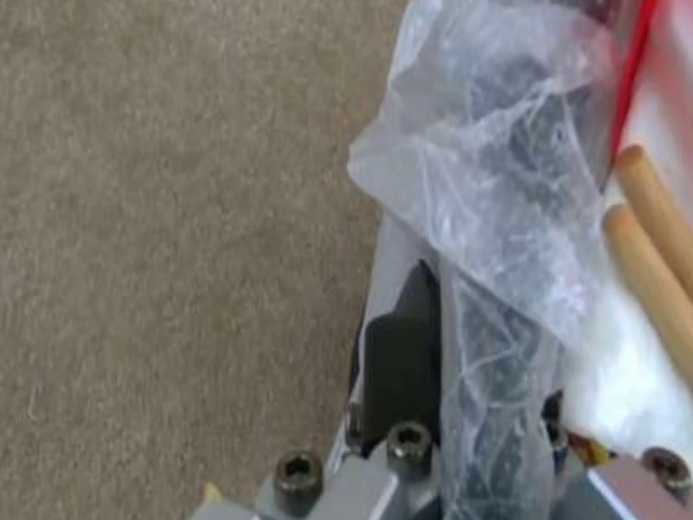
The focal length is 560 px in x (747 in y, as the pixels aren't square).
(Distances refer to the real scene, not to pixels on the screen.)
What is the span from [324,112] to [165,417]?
0.189m

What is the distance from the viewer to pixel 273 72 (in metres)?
0.401

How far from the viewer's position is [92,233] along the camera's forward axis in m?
0.340

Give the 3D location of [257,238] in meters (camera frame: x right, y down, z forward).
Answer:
(-0.056, -0.010, 0.365)

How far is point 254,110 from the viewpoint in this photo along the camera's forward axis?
389 millimetres

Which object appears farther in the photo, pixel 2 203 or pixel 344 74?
pixel 344 74

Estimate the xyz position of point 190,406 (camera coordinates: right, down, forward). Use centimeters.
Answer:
(-9.0, 6.5, 32.7)

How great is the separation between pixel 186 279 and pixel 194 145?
0.069 m

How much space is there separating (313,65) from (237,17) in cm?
5.8

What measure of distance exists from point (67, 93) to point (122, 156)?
4.4 centimetres

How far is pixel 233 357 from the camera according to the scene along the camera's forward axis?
13.44 inches

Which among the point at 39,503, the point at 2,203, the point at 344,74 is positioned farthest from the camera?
the point at 344,74

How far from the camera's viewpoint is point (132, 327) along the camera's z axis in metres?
0.332

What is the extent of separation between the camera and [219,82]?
388mm

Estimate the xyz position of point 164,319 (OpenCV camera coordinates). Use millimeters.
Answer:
(-108, 27, 337)

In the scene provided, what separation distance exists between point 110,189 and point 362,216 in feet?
0.520

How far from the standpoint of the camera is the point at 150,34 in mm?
384

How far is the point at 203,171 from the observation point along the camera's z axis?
1.209 ft

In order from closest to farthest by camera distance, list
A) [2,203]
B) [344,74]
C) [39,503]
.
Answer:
1. [39,503]
2. [2,203]
3. [344,74]

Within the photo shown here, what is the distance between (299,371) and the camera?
0.350 meters

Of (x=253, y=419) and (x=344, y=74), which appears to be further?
(x=344, y=74)
